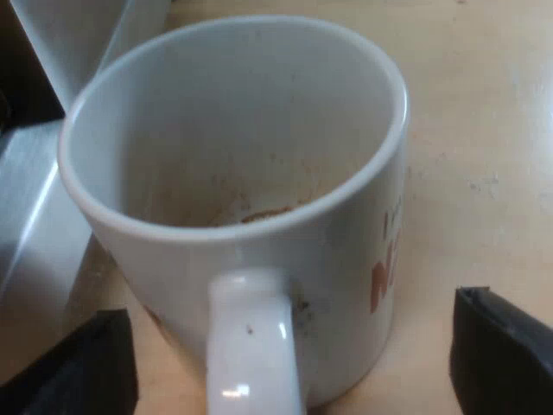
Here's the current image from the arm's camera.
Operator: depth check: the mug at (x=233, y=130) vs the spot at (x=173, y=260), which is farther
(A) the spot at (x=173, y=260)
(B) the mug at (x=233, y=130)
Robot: B
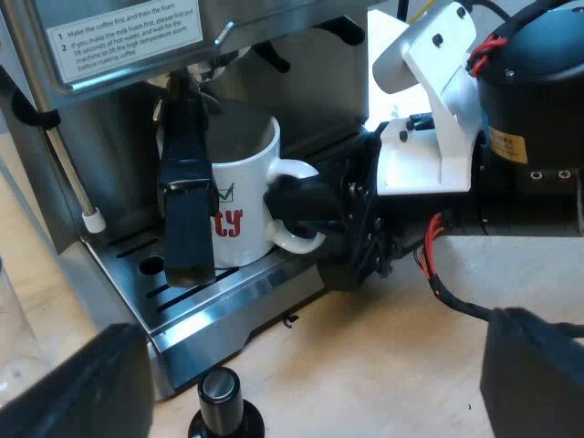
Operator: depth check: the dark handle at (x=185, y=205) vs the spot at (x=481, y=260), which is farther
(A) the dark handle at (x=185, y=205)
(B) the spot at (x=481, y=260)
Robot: B
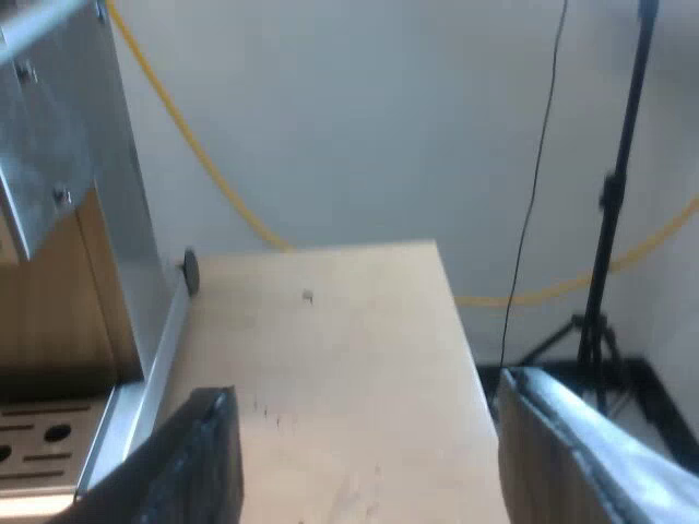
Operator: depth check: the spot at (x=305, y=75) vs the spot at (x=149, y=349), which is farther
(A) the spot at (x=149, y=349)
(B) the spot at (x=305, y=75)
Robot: B
